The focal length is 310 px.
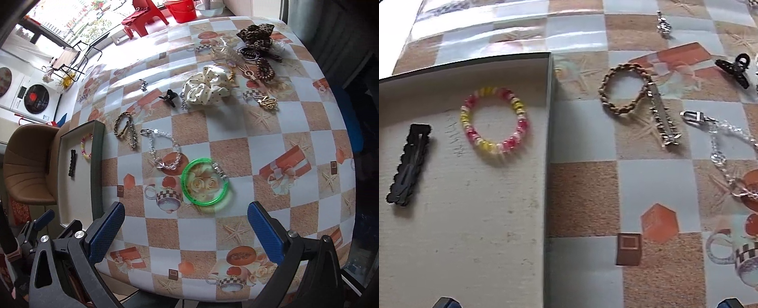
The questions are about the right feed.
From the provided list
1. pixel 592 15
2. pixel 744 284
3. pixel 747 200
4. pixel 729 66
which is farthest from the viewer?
pixel 592 15

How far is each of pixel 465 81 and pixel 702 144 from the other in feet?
0.773

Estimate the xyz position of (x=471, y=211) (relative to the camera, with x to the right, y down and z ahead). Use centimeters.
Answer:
(-8.2, 4.6, 24.9)

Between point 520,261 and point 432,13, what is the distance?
36.4 cm

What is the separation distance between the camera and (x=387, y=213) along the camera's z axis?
10.08 inches

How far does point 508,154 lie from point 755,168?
0.223 metres

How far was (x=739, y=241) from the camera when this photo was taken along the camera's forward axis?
0.725 ft

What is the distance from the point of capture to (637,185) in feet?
0.821

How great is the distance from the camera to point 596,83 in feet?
0.980

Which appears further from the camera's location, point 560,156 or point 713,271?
point 560,156

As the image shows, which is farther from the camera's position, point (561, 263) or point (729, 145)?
point (729, 145)

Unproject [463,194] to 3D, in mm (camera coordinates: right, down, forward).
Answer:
(-91, 32, 256)

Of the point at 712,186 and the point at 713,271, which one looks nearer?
the point at 713,271

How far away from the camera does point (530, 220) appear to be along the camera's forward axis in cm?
24.3

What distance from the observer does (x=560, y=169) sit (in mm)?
263

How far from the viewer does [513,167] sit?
0.263 metres

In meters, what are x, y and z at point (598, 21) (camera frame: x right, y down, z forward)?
(0.032, -0.156, 0.338)

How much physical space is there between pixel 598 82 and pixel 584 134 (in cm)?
6.0

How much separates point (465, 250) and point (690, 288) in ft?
0.602

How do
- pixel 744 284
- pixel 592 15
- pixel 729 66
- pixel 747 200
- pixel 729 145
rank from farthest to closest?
pixel 592 15 > pixel 729 66 > pixel 729 145 > pixel 747 200 > pixel 744 284

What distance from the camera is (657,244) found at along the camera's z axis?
228 mm

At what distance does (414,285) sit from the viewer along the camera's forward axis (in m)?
0.226

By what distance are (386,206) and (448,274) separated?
9.8cm
